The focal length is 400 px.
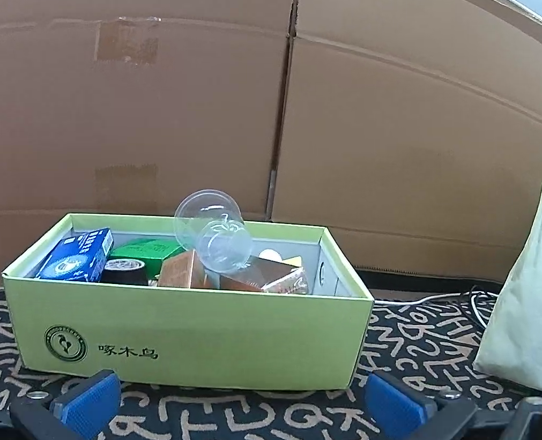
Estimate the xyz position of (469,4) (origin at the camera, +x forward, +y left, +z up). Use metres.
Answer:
(0.436, -0.267, 0.300)

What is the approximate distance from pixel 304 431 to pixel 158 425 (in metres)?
0.110

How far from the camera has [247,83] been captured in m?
0.410

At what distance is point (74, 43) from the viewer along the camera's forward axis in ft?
1.139

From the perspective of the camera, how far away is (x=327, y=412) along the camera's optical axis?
29.1cm

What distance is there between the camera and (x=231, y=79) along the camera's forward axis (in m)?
0.405

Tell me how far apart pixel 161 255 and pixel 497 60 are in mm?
511

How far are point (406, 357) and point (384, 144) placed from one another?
248 millimetres

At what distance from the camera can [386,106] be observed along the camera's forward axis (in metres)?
0.454

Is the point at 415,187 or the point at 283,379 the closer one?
the point at 283,379

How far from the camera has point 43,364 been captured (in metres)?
0.262

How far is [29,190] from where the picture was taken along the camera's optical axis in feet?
1.246

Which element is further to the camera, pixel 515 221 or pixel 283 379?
pixel 515 221

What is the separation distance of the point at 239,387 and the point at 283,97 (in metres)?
0.299

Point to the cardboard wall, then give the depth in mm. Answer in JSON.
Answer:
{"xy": [140, 128], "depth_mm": 397}

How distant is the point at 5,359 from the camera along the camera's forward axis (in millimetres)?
284

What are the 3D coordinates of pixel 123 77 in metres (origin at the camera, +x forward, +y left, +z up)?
(0.374, 0.148, 0.151)

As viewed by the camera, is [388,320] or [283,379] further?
[388,320]
